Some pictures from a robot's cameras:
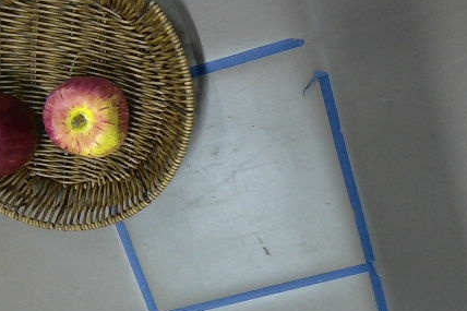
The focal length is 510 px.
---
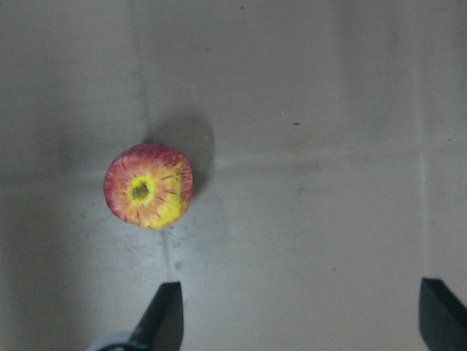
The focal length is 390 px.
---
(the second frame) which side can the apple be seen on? Left
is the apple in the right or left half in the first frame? Left
